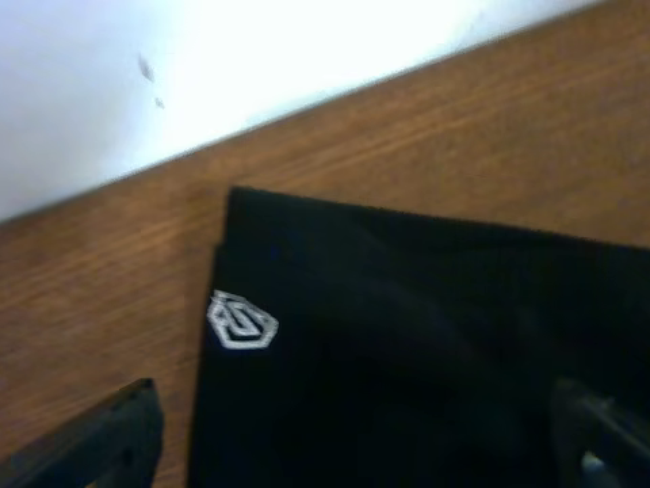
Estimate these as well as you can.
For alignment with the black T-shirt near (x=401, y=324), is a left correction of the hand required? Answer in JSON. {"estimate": false}
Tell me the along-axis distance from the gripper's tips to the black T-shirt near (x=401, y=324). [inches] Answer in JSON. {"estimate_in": 0.9}
